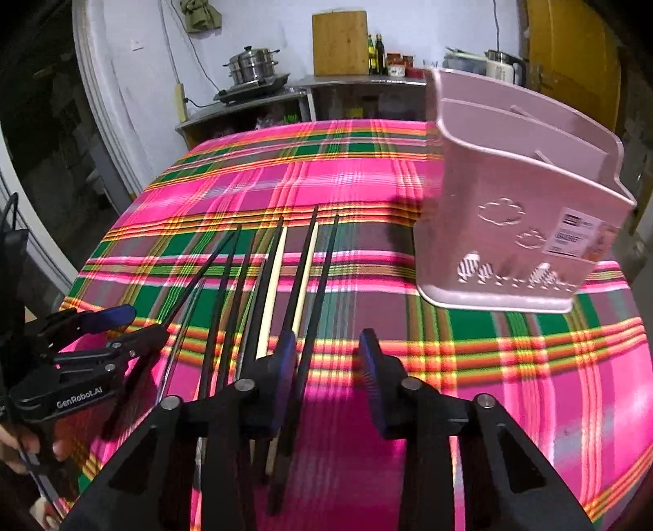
Roughly how much farther back than the pink utensil holder seen at [510, 229] is the outermost black chopstick seen at [316, 294]?
7.3 cm.
What's the depth to the point at [471, 224]?
11.0 cm.
Tell me the distance between the camera and the point at [428, 210].
16.7 cm.
What's the distance from my viewpoint to the chopsticks seen at [261, 286]?
18.8 cm.
Checking: how far is the point at [283, 247] from my camera right now?
21.3 cm.
